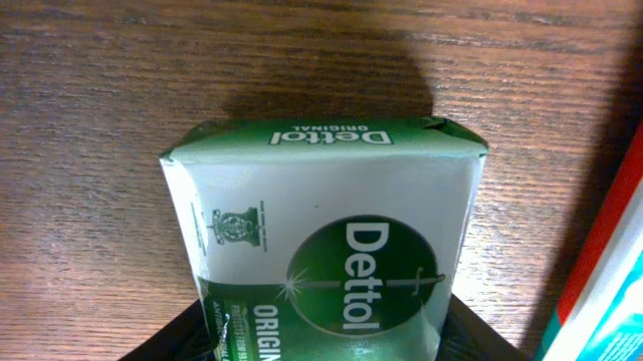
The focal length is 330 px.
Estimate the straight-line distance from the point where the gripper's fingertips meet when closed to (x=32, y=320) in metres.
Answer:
0.089

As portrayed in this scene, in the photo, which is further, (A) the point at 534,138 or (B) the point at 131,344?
(B) the point at 131,344

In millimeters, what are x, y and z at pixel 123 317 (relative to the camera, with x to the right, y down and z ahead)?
(-61, 43, 100)

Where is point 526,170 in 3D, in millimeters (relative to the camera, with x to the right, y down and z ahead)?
(53, -2, 83)

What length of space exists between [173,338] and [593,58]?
10.7 centimetres

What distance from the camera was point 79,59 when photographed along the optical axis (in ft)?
0.230

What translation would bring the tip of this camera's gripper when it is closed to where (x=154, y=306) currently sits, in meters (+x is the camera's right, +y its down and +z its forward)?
(-0.050, 0.004, 0.004)

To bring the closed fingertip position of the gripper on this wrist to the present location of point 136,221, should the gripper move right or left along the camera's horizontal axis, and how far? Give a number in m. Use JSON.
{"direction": "left", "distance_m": 0.049}

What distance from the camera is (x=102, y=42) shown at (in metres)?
0.069

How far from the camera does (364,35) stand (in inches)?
2.72

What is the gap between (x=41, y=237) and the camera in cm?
8.8

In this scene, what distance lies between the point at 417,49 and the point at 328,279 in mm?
52

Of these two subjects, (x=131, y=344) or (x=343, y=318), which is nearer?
(x=343, y=318)

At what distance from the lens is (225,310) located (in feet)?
0.207

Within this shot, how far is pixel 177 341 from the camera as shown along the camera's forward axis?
0.062 meters

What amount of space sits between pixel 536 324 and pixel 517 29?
0.307ft

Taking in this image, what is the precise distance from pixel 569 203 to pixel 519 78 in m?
0.039

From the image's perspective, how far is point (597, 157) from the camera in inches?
3.23

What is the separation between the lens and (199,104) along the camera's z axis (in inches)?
2.94

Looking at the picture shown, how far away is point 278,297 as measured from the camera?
2.43 inches

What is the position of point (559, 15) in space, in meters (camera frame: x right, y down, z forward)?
(0.051, -0.035, 0.068)

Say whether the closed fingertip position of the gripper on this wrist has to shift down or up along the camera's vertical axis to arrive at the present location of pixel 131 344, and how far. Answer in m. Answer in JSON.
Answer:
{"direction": "down", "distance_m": 0.019}

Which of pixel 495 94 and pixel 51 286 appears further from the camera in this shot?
pixel 51 286

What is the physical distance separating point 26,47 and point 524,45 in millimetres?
107

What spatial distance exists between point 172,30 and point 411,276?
0.070 m
